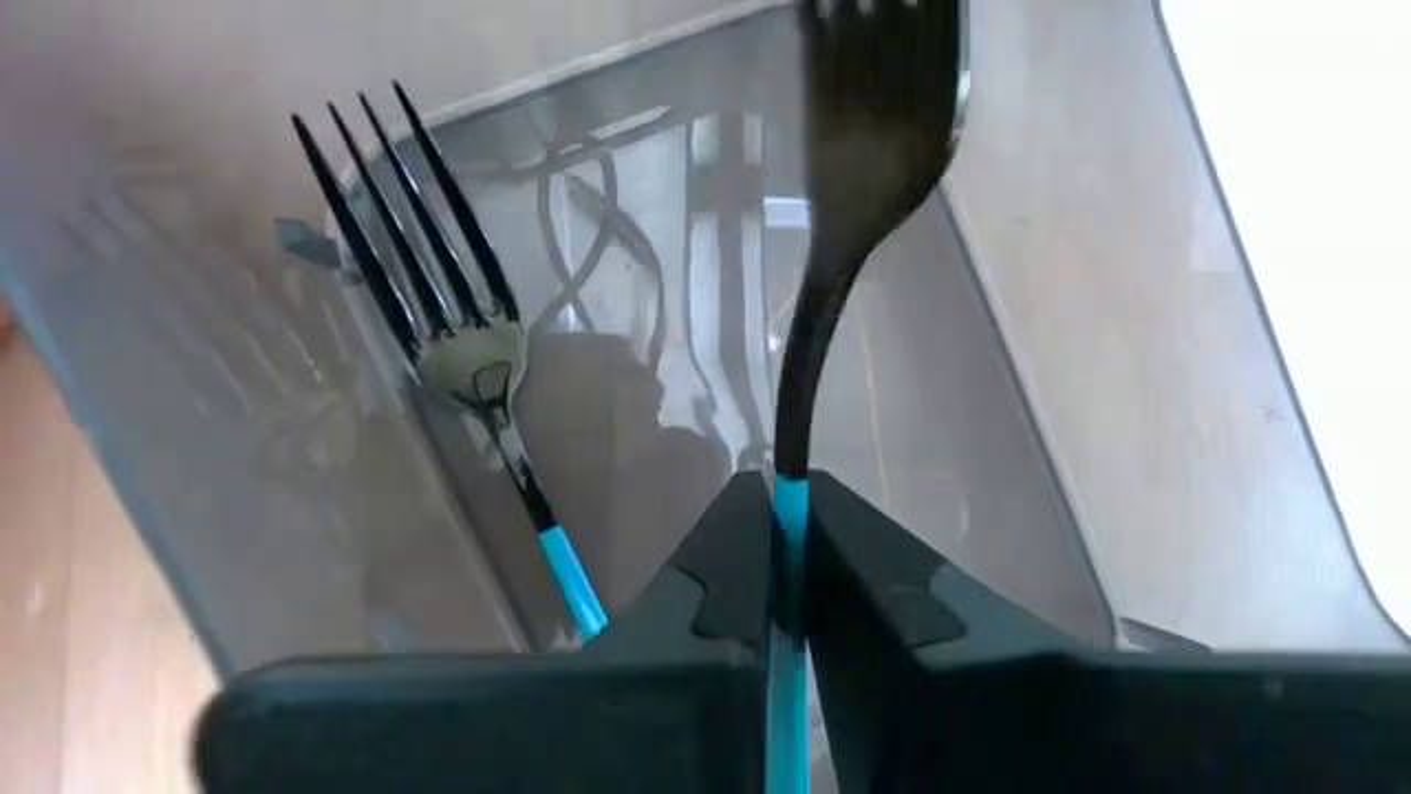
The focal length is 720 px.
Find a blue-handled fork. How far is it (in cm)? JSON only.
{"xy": [464, 345], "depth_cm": 13.7}
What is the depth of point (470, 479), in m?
0.140
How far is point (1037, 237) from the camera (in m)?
0.169
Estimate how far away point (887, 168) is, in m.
0.079
